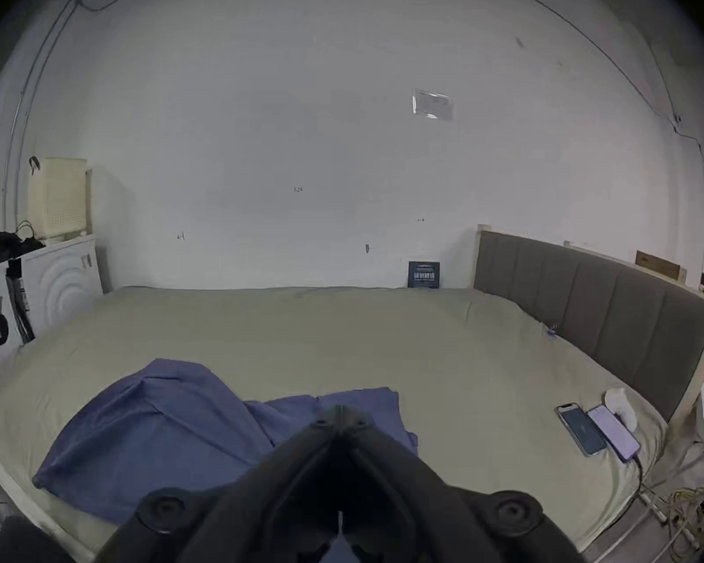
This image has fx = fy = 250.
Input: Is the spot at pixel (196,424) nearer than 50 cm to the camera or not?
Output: yes
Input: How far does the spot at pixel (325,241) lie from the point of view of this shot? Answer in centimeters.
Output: Close to 118.5 cm.
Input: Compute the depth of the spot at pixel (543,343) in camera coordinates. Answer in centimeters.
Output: Looks like 58.1 cm.
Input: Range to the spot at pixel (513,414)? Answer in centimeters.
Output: The spot at pixel (513,414) sits about 36.8 cm away.
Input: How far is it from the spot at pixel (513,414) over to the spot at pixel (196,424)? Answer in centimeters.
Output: Close to 57.5 cm.
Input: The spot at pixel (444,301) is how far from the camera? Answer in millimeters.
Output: The depth is 988 mm.
